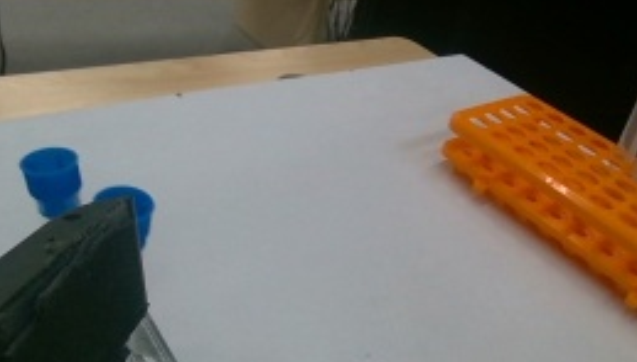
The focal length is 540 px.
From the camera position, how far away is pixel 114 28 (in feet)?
6.65

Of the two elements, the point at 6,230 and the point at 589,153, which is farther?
the point at 589,153

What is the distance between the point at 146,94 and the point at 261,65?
145 millimetres

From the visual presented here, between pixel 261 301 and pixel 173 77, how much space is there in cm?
30.5

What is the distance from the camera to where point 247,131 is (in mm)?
439

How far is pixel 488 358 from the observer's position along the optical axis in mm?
297

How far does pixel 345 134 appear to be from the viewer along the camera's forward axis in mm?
467

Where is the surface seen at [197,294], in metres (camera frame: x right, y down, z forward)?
(-0.066, 0.062, 0.293)

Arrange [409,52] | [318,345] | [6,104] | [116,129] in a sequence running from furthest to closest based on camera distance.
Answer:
[409,52] → [6,104] → [116,129] → [318,345]

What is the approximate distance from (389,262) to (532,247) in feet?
0.40

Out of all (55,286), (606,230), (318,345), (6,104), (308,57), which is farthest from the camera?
(308,57)

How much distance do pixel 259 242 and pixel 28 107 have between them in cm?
24.0

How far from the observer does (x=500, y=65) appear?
1.34m

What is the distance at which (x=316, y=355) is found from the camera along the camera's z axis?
27.5 centimetres

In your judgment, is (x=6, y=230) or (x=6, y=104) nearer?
(x=6, y=230)

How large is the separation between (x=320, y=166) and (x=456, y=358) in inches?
7.28

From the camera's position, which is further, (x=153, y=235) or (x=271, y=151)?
(x=271, y=151)

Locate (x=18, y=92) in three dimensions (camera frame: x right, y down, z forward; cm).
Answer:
(-24.8, -7.3, 45.3)

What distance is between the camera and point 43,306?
0.215 feet

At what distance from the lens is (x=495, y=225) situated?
1.322ft

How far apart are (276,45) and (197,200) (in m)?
1.85

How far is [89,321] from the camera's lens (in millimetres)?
75

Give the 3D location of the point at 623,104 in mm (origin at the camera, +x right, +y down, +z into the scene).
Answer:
(623, -156, 1070)
